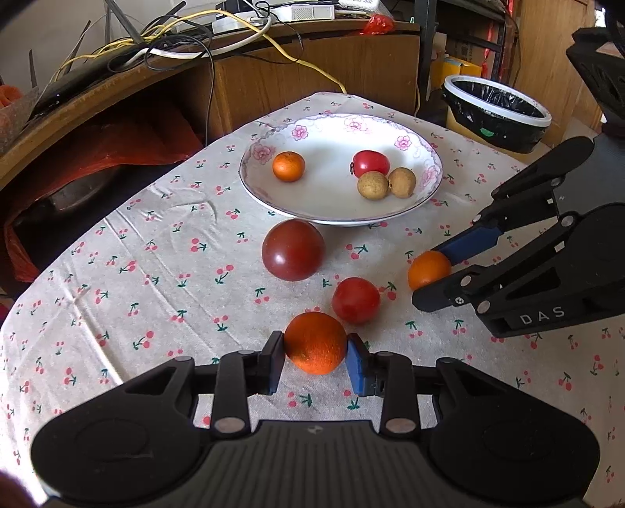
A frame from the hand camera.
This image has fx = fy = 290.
Tell me how much more distant the point at (415, 84) is than the point at (341, 294).
A: 7 inches
B: 13 inches
B
Tell me how much more distant the point at (512, 71) is than the point at (90, 159).
A: 8 inches
B: 11 inches
C: 16 inches
C
Tell me how much more distant the point at (396, 49) is than the point at (225, 72).
A: 2 inches
B: 5 inches
B
At what distance from the camera does the point at (494, 106) appear?
A: 9 inches
B: 16 inches
C: 5 inches
B
